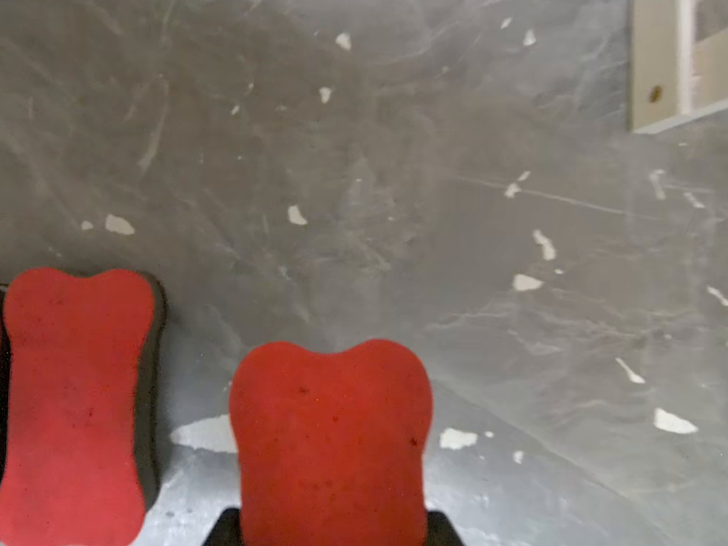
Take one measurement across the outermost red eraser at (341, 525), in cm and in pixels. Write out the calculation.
Actual span ≈ 3.1 cm
Edges: (242, 525), (426, 525)
Apparent span = 426 − 242 = 184 px
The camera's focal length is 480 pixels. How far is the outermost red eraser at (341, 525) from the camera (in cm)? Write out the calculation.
Distance = focal length × actual span ÷ apparent span = 480 × 3.1 ÷ 184 = 8.1 cm
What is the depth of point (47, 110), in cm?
15.0
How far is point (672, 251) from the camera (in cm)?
17.3
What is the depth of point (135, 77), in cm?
15.3
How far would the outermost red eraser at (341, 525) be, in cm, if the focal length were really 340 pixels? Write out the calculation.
Distance = focal length × actual span ÷ apparent span = 340 × 3.1 ÷ 184 = 5.7 cm
